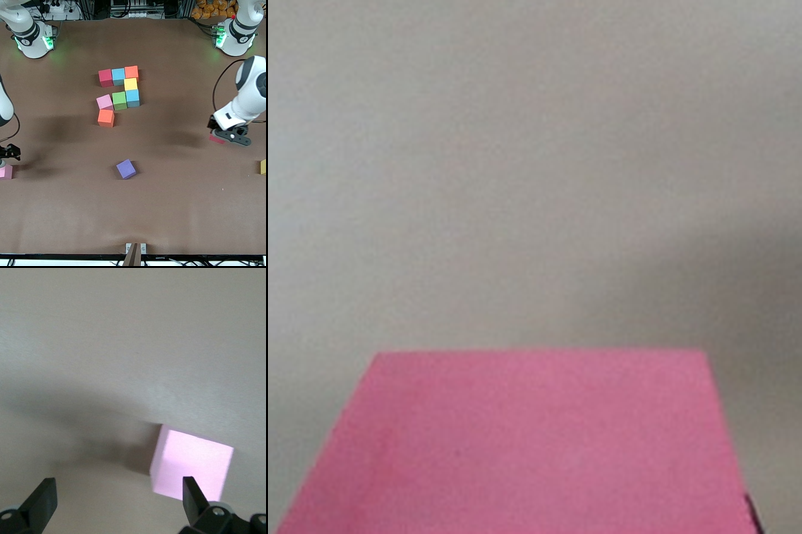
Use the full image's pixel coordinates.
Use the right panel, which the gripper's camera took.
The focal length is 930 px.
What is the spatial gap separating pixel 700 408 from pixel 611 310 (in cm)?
16.4

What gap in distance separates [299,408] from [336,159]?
8.5 centimetres

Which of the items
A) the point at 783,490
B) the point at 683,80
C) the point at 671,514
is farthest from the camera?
the point at 783,490

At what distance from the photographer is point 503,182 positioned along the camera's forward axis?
30.7 centimetres

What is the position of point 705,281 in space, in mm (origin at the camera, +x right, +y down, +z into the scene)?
(57, 5, 311)

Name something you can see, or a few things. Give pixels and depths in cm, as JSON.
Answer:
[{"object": "red block", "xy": [515, 511], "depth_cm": 12.2}]

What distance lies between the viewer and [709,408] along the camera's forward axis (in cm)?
14.9

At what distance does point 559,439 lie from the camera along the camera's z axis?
0.141 metres

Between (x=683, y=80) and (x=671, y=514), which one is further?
(x=683, y=80)

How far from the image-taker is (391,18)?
0.984ft

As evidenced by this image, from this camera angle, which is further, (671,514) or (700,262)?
(700,262)

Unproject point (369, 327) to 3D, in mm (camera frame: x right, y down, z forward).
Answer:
(-55, 20, 315)

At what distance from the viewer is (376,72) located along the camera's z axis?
0.303 meters

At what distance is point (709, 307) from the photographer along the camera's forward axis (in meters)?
0.312

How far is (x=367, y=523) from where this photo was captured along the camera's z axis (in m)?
0.121

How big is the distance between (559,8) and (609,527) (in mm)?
215

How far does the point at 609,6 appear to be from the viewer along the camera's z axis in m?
0.298

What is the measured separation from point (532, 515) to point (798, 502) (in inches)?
8.91
